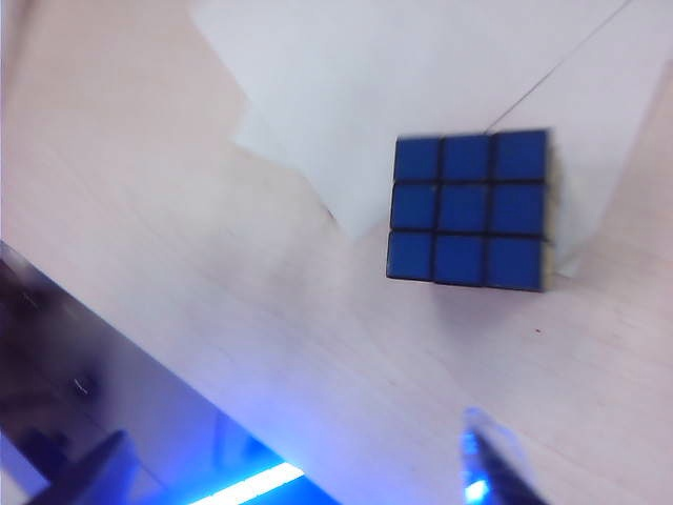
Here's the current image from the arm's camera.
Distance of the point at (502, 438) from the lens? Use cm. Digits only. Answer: 22.4
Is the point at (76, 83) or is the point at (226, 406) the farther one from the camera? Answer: point at (76, 83)
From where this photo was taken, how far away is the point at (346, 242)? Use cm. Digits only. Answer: 27.5
